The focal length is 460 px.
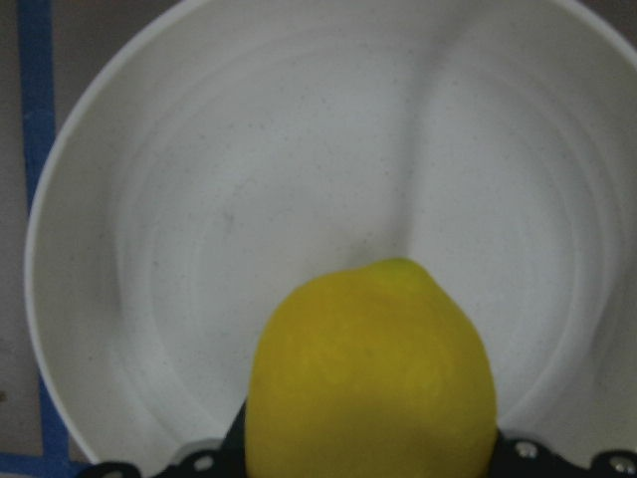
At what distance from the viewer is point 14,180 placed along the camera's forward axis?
147 millimetres

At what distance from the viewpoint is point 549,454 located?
10.5 cm

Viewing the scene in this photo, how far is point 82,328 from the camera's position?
0.470ft

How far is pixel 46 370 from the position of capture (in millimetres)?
135

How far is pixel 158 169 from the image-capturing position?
0.455ft

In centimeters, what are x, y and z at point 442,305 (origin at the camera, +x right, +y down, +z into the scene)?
(3.5, 2.1, 13.6)

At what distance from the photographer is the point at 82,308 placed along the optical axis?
0.466ft

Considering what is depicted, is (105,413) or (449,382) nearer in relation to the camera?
(449,382)

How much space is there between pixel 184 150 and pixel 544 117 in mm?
107

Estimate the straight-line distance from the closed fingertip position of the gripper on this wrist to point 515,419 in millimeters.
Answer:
59

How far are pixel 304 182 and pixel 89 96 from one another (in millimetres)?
63

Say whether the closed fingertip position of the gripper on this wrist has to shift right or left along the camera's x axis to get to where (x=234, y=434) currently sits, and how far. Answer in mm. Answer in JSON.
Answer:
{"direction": "left", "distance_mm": 34}

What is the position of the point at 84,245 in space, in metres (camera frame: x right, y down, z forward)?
(-0.072, 0.003, 0.138)

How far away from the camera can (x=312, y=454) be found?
0.11 meters

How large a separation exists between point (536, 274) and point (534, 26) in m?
0.08

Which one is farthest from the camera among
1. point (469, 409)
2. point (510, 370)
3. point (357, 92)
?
point (510, 370)

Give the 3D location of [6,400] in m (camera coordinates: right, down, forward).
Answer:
(-0.119, 0.061, 0.170)

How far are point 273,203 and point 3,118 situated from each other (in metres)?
0.09

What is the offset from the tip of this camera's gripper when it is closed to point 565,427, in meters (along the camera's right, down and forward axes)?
(0.073, 0.007, 0.000)

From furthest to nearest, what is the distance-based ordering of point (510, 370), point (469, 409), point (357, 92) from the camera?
point (510, 370)
point (357, 92)
point (469, 409)

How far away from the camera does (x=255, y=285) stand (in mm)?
154

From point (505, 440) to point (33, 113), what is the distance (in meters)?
0.16

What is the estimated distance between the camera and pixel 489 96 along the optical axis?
13.5cm

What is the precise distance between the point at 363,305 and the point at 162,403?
0.286 feet

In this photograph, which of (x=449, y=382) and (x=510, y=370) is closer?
(x=449, y=382)

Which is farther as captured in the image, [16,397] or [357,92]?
[16,397]
